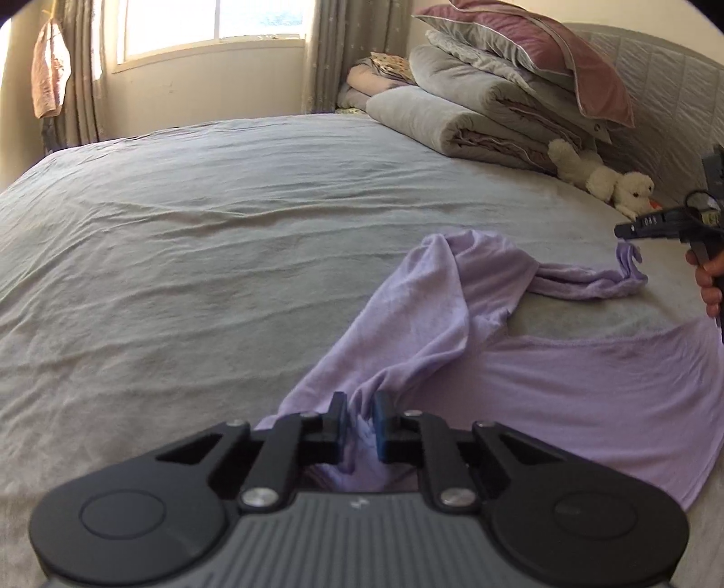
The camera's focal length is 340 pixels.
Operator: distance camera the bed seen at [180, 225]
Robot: Estimated at 35.5 cm.
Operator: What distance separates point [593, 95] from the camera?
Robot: 52.6 cm, roughly.
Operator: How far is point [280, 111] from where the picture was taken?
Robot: Roughly 201.4 cm from the viewpoint.
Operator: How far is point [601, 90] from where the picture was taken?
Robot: Somewhere near 52.0 cm.
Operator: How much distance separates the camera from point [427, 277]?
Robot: Roughly 26.6 cm from the viewpoint.
